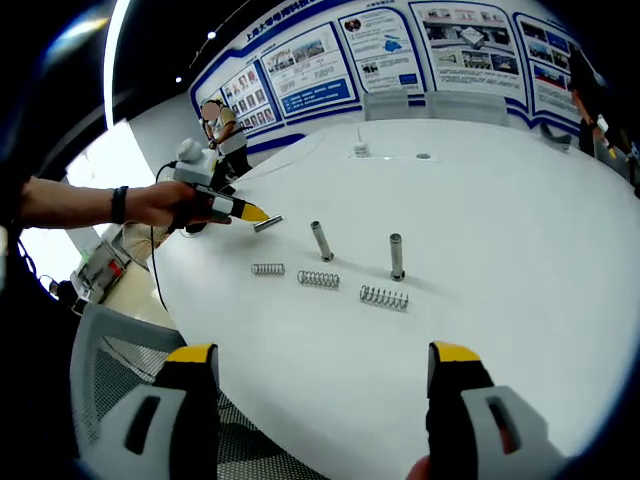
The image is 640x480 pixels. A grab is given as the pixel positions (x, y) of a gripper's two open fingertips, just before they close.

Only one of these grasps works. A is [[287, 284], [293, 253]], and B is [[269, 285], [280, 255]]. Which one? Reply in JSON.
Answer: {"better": "B", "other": "misses"}

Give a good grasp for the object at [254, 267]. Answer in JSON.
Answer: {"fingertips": [[263, 279], [272, 261]]}

